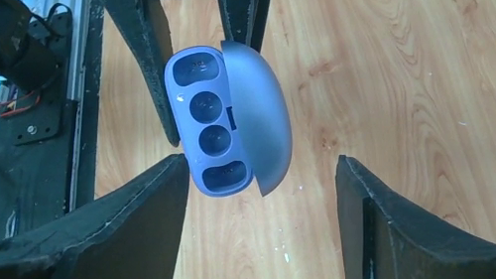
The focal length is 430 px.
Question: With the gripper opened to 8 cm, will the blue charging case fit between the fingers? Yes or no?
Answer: yes

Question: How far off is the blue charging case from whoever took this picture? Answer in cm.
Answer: 16.8 cm

